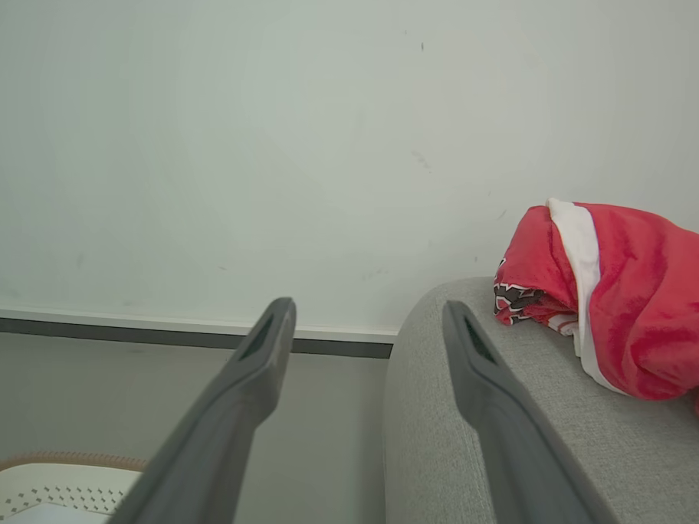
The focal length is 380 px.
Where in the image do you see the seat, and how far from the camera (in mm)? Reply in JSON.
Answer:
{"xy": [441, 446], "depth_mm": 286}

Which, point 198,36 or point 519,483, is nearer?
point 519,483

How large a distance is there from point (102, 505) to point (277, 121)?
0.59 metres

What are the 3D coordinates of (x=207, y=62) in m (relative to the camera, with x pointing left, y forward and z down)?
(0.214, 0.593, -0.301)

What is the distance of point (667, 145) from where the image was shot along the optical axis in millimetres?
593

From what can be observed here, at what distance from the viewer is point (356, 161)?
2.111 ft

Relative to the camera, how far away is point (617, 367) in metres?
0.25

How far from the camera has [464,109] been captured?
59.6 centimetres

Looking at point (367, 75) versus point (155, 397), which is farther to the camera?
point (155, 397)

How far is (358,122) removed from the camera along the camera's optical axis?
617 mm

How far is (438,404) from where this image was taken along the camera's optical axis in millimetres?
321

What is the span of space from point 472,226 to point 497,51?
0.908ft

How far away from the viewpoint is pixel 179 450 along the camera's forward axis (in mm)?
64

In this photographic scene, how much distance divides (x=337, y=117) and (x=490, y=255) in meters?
0.37

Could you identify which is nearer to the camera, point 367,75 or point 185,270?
point 367,75

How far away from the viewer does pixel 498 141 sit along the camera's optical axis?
2.012 feet

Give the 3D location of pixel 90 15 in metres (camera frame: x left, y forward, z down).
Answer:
(0.379, 0.573, -0.361)

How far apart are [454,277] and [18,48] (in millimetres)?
812
